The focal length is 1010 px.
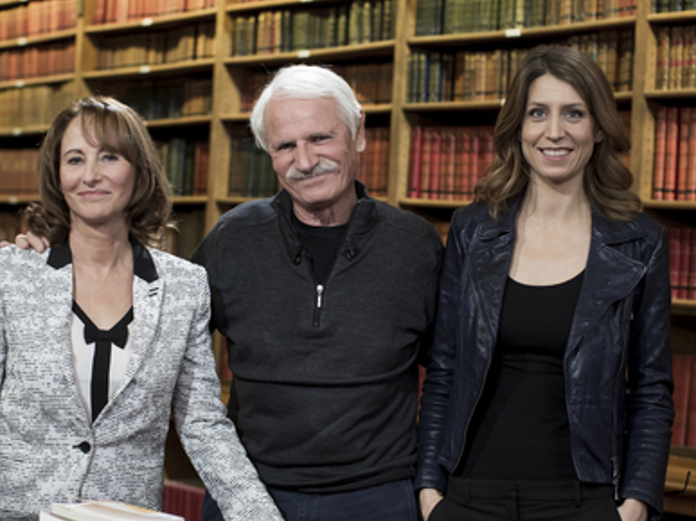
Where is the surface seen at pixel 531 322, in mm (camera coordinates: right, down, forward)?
(316, 107, 1746)

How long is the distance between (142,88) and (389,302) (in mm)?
3335

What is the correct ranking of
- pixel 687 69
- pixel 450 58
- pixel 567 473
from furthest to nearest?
1. pixel 450 58
2. pixel 687 69
3. pixel 567 473

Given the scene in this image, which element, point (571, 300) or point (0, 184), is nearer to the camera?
point (571, 300)

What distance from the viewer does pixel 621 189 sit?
6.18 feet

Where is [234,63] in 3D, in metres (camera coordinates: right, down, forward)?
(-0.50, -0.86, 4.46)

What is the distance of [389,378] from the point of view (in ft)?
6.00

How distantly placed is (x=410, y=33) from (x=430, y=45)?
92mm

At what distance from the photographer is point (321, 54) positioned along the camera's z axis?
14.0ft

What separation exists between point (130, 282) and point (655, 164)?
6.78 ft

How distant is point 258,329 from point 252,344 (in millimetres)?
28

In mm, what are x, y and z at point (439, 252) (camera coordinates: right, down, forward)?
(181, -16, 2001)

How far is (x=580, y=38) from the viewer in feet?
11.7

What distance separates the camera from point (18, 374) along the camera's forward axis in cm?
176

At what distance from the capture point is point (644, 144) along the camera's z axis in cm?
333

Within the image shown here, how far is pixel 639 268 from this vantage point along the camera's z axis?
1.77 metres

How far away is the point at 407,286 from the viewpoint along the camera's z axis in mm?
1909

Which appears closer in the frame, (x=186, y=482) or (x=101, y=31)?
(x=186, y=482)

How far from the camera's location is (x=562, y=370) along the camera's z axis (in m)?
1.73

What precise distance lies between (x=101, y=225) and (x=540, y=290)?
2.70 ft

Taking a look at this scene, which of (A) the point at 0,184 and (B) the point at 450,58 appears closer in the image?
(B) the point at 450,58

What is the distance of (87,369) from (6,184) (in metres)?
3.94

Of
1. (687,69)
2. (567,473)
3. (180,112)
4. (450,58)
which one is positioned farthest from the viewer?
(180,112)
